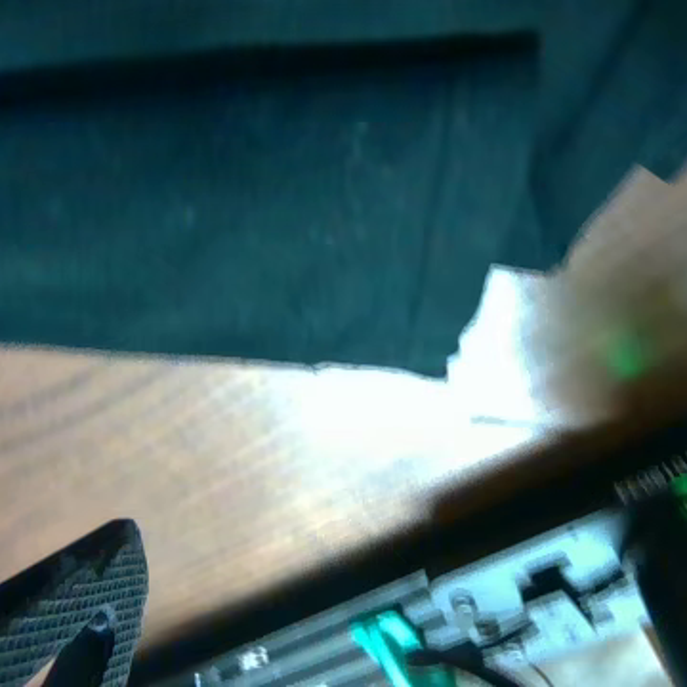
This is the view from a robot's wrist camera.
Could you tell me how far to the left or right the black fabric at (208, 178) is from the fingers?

50 millimeters left

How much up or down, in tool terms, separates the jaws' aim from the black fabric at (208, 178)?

46 millimeters up

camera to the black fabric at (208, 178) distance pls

approx. 145 millimeters

